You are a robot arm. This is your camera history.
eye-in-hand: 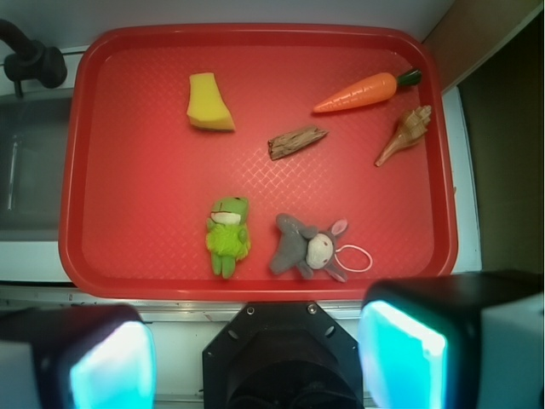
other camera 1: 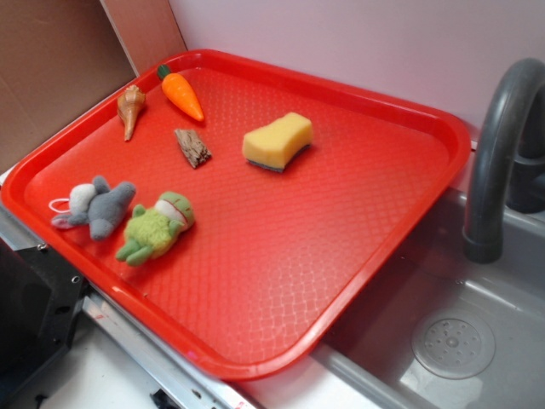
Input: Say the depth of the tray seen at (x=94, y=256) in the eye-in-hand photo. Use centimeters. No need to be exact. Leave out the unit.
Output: 29
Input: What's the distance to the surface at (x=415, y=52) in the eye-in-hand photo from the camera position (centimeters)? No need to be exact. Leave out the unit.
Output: 31
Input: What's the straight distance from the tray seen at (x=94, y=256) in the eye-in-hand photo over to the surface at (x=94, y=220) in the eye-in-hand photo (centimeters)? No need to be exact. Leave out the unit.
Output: 4
